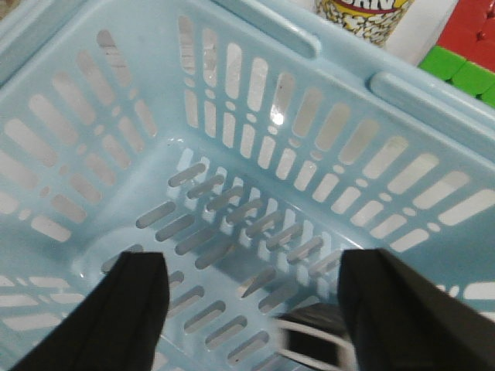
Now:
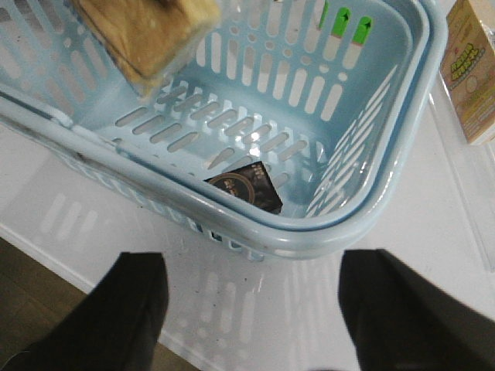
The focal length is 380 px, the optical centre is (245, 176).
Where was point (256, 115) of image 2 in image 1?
[306, 223]
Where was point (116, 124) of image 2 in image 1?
[136, 224]
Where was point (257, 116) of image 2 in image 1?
[307, 224]
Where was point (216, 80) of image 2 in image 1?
[261, 175]
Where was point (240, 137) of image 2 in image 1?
[284, 254]
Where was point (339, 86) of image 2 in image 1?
[425, 232]
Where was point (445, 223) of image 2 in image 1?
out of view
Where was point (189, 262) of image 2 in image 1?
out of view
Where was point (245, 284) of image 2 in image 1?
out of view
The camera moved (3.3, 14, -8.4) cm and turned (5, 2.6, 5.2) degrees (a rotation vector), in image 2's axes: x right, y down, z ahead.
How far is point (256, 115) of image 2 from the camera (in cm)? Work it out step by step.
In image 1: (306, 223)
Lens distortion: small
With the camera's turn undone = (306, 223) rotated by (-5, -2.6, -5.2) degrees = (295, 252)
Parallax in y = 252 − 115 = 137 px
Pixels from centre = 252 − 176 = 76 px
Depth = (focal length × move down − pixels from centre × move ahead) / parallax = (380 × 14 − 76 × (-8.4)) / 137 = (5320 − (-638.4)) / 137 = 5958.4 / 137 = 43.5 cm
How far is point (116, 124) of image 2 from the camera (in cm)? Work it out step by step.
In image 1: (136, 224)
Lens distortion: small
With the camera's turn undone = (136, 224) rotated by (-5, -2.6, -5.2) degrees = (122, 270)
Parallax in y = 270 − 124 = 146 px
Pixels from centre = 270 − 176 = 94 px
Depth = (focal length × move down − pixels from centre × move ahead) / parallax = (380 × 14 − 94 × (-8.4)) / 146 = (5320 − (-789.6)) / 146 = 6109.6 / 146 = 41.8 cm
